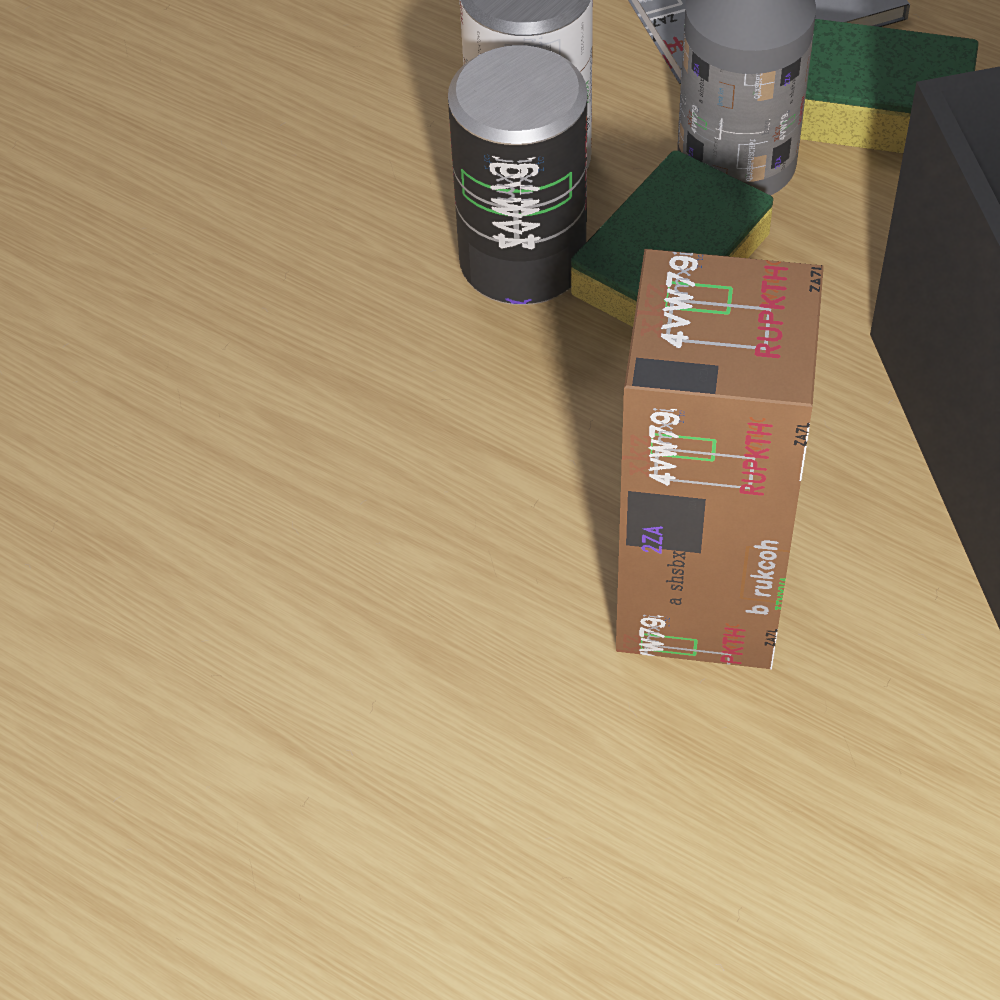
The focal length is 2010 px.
Depth-wise, of the can @ (519, 172) and the box @ (713, 453), the nearer is the box.
The scene depth at the sponge @ (873, 81) is 1064 millimetres.
From the viewpoint of this photo, pixel (779, 318) is 768 millimetres away.
Between pixel (615, 962) and pixel (695, 136), the one lying at greater depth is pixel (695, 136).
Comparing pixel (547, 935) and pixel (69, 335), the more distant object is pixel (69, 335).
Of pixel (958, 295) and pixel (817, 89), the camera is farther from pixel (817, 89).
A string stretched from pixel (779, 318) to the can @ (519, 172) would measure 220 millimetres.
